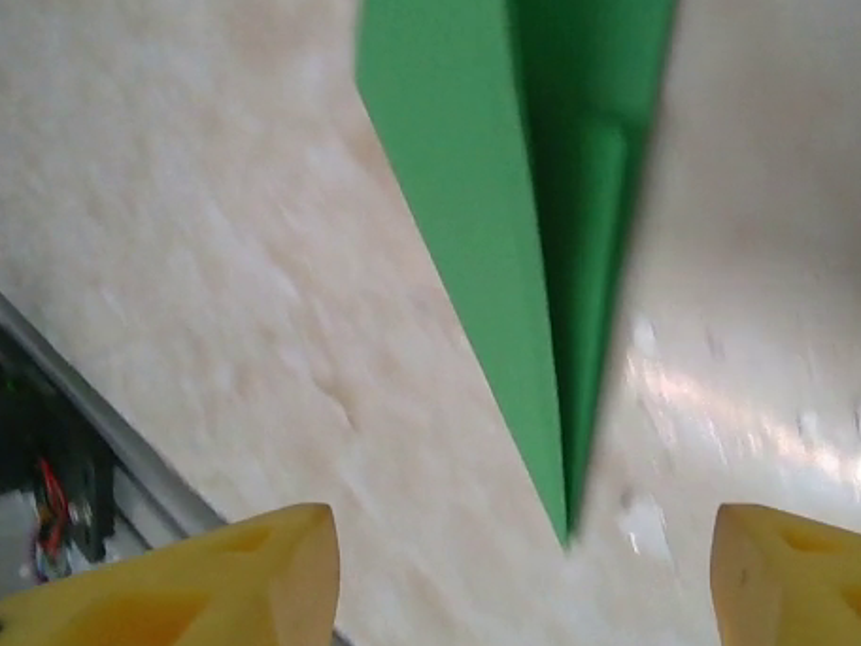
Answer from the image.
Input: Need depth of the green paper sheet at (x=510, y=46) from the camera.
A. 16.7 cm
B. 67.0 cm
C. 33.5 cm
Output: A
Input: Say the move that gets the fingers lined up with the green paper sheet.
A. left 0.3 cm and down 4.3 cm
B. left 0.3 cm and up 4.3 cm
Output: B
